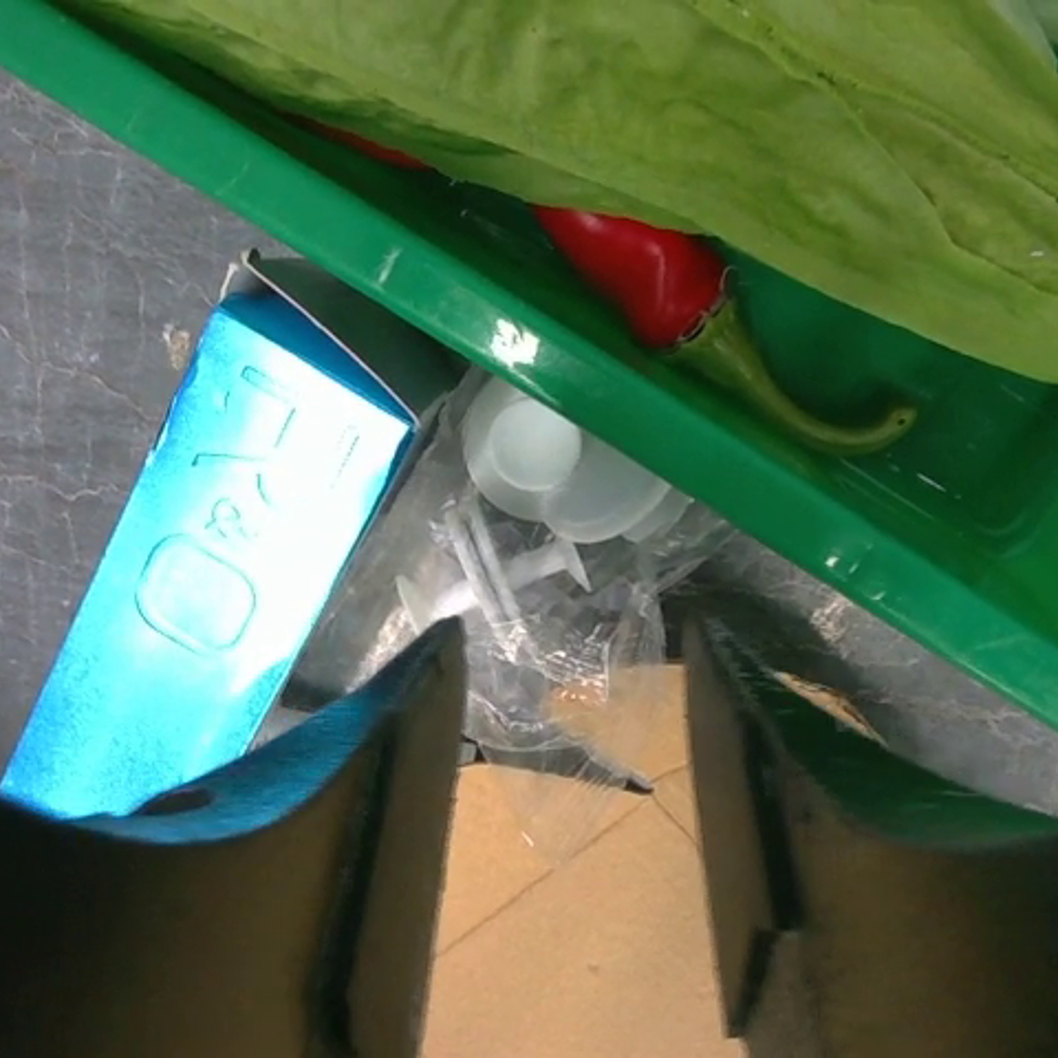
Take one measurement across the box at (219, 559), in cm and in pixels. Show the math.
True size ≈ 3.9 cm
Endpoints: (124, 514), (320, 608)
Apparent size = √((320 - 124)² + (608 - 514)²) = 217 px
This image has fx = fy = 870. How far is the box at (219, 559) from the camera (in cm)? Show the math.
Depth = focal length × true size / apparent size = 870 × 3.9 / 217 = 15.6 cm
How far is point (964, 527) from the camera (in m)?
0.183
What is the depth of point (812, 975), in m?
0.070
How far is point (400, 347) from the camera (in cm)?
15.8
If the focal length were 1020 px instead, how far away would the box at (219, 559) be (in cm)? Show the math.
Depth = focal length × true size / apparent size = 1020 × 3.9 / 217 = 18.3 cm
